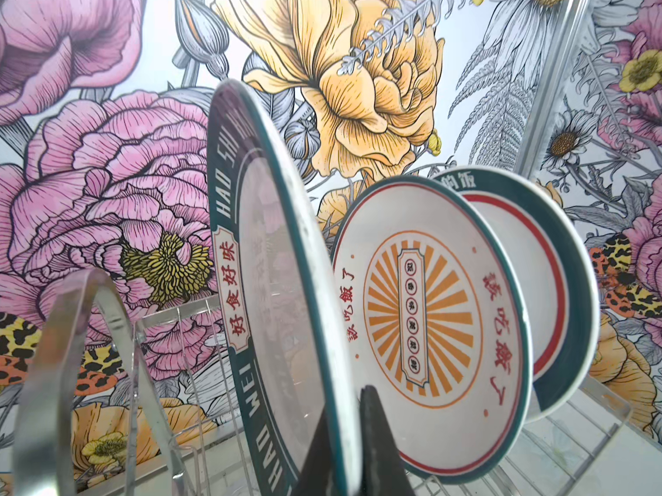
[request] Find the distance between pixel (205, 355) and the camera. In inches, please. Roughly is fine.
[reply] 19 inches
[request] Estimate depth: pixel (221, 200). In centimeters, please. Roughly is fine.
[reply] 20 centimeters
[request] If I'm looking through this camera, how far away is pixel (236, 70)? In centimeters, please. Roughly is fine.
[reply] 34 centimeters
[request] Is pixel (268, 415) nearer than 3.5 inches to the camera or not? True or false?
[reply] False
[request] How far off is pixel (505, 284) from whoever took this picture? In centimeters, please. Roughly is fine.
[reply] 15 centimeters
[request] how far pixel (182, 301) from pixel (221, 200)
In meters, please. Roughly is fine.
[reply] 0.27 meters
